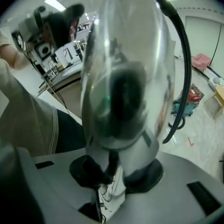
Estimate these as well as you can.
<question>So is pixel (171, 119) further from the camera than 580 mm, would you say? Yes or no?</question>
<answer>Yes</answer>
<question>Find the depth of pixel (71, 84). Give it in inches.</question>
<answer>Around 24.1 in.</answer>
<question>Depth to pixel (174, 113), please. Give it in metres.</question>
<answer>The camera is 0.795 m from pixel (174, 113).</answer>
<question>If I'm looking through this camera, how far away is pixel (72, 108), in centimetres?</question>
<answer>86.9 cm.</answer>
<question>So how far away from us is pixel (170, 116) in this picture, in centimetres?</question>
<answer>Depth: 79.8 cm.</answer>
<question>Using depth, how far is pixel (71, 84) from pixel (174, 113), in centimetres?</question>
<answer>roughly 143.7 cm</answer>
